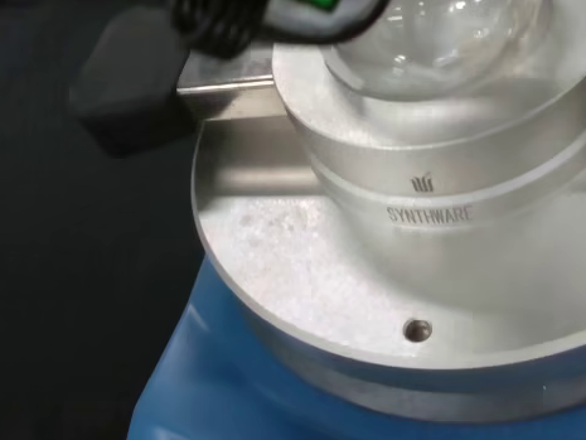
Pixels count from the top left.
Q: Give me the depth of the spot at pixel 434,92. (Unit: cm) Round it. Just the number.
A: 16
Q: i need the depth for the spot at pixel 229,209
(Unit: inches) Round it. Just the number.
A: 8
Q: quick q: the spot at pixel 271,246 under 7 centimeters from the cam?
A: No.
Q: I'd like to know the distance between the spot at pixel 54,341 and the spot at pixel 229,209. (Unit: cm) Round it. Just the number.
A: 15
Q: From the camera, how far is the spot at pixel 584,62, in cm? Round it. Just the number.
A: 15
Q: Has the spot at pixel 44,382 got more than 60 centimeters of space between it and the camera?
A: No.
